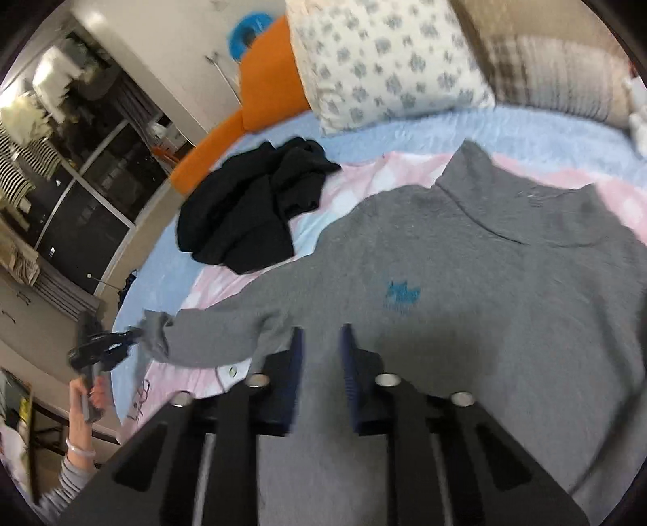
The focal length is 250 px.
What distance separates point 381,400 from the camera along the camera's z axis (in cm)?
7.2

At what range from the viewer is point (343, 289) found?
0.224 meters

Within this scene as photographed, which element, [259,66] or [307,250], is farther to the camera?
[259,66]

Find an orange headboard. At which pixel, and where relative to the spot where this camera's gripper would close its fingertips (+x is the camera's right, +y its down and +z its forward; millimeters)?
(267, 93), offset (-202, -677, 584)

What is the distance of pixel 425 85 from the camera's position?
320mm

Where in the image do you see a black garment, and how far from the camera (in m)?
(251, 215), 0.377 m

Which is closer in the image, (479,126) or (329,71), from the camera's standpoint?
(479,126)

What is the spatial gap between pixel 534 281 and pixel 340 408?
0.176 m

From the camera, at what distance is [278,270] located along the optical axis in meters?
0.308

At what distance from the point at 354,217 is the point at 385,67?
1.085 feet

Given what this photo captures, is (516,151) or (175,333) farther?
(175,333)

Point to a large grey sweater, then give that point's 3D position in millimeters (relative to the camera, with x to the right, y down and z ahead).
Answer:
(465, 291), at (107, 16, 164)

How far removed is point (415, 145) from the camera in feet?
1.135

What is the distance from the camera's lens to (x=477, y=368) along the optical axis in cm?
13.1

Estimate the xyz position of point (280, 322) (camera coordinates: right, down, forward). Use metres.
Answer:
(-0.043, 0.052, 0.244)

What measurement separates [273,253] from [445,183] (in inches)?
9.69

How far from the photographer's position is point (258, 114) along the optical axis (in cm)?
80.4

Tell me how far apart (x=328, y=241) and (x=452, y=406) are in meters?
0.227

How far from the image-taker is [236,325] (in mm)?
274

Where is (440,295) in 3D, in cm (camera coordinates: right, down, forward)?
(9.0, 1.9, 17.5)

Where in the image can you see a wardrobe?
[53,170]
